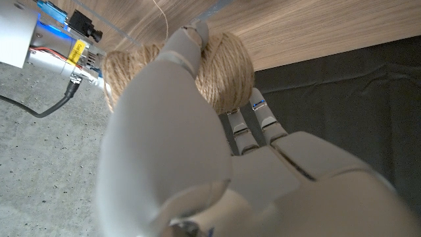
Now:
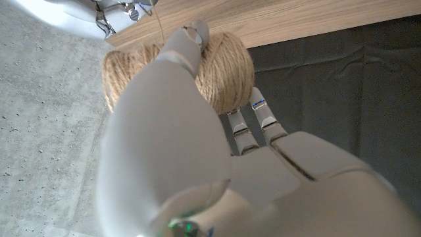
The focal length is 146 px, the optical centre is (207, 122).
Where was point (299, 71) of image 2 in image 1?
[319, 89]
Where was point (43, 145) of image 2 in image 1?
[83, 160]
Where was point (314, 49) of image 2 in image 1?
[333, 68]
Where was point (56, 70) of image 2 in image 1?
[97, 96]
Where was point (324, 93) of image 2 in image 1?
[348, 110]
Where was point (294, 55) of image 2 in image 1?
[312, 74]
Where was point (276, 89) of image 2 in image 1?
[296, 107]
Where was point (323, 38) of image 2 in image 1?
[342, 57]
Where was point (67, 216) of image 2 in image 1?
[98, 228]
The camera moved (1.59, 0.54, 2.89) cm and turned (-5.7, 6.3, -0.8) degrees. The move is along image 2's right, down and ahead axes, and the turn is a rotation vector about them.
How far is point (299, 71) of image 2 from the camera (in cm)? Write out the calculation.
Same point in image 1: (319, 89)
Lens distortion: small
Without the rotation = (319, 89) rotated by (5.7, -6.3, 0.8) degrees = (298, 78)
Disparity in y = 78 - 71 = 7 px, too small to triangulate
Depth ≈ 37.3 cm
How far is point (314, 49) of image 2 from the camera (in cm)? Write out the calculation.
Same point in image 1: (333, 68)
Lens distortion: small, but non-square pixels can throw off triangulation
Depth ≈ 36.7 cm
